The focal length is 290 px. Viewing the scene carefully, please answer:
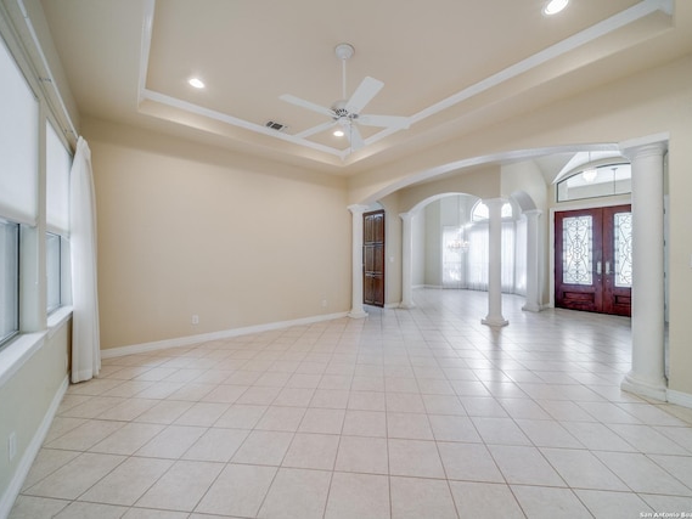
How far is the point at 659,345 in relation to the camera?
8.18 feet

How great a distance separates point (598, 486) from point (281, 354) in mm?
3212

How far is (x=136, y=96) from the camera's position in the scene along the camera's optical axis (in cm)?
312

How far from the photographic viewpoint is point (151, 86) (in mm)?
3341

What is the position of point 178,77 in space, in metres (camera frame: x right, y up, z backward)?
(-1.82, 1.98, -3.17)

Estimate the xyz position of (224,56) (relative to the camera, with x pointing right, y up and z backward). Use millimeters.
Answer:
(-1189, 1991, -2838)

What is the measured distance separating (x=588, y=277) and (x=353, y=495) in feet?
24.7

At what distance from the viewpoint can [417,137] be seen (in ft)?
12.9

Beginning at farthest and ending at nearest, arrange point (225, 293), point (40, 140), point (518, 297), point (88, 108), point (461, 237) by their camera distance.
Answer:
1. point (461, 237)
2. point (518, 297)
3. point (225, 293)
4. point (88, 108)
5. point (40, 140)

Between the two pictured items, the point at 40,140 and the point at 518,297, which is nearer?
the point at 40,140

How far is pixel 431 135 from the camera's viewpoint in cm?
386

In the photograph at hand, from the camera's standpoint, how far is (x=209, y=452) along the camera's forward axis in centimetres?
192

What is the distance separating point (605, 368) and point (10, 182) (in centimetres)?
544

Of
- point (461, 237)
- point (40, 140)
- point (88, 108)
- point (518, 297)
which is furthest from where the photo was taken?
point (461, 237)

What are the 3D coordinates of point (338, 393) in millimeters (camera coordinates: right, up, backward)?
(-67, -1274, -2718)

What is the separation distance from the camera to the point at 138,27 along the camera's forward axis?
2212 mm

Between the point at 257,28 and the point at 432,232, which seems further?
the point at 432,232

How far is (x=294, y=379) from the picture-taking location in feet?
9.94

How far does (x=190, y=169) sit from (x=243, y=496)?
4.08 m

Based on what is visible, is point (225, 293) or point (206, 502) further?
point (225, 293)

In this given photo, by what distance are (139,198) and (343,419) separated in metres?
3.74

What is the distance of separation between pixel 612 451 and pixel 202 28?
4473 mm

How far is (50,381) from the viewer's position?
2352mm
